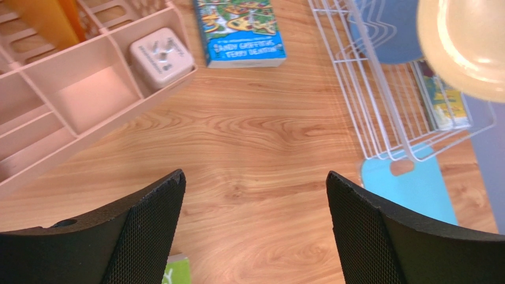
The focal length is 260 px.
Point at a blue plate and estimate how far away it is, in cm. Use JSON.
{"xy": [399, 51], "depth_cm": 48.7}
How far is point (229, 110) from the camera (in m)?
0.394
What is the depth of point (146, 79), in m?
0.312
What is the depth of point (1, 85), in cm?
21.6
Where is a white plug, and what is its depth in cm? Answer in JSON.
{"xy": [162, 58], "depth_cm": 30.0}
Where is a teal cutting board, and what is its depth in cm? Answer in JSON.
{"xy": [414, 189], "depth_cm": 53.9}
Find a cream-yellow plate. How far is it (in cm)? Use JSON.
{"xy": [460, 24], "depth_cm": 25.9}
